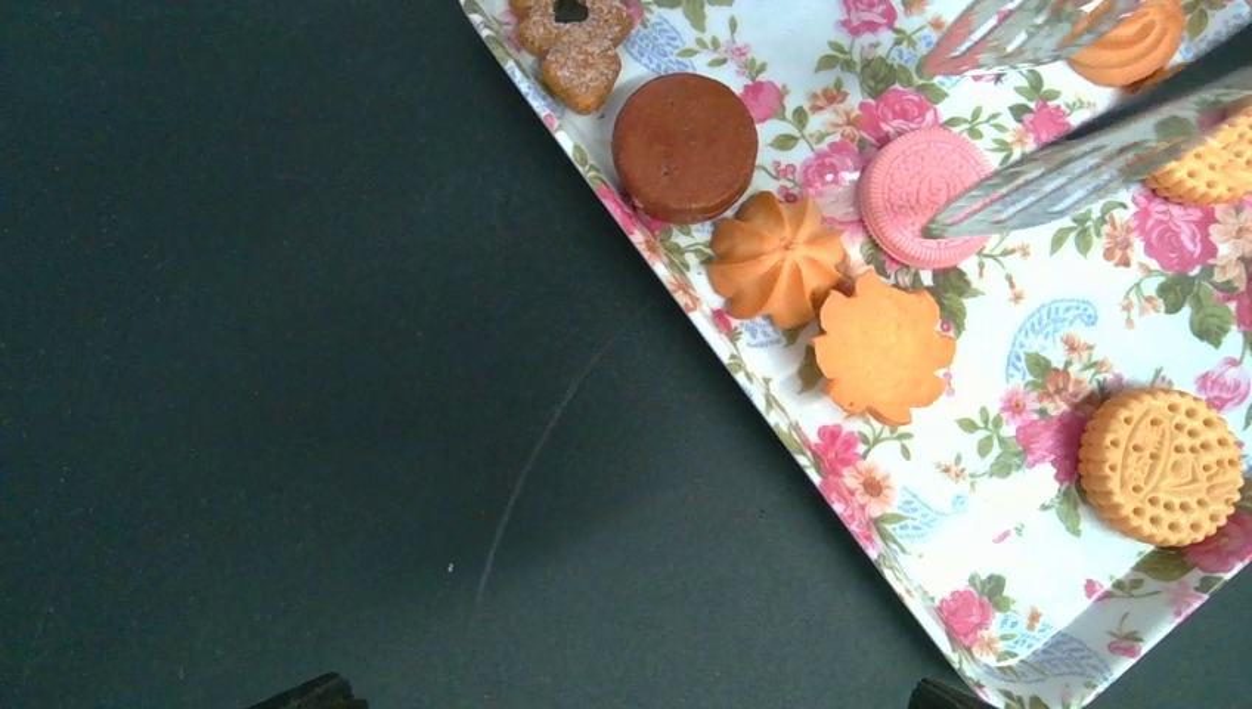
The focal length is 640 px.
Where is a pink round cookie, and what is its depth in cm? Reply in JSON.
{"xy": [919, 192], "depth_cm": 20.3}
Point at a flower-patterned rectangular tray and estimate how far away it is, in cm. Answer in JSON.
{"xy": [975, 443], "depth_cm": 20.2}
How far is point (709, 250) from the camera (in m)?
0.204
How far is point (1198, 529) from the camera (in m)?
0.192
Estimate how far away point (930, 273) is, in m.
0.207
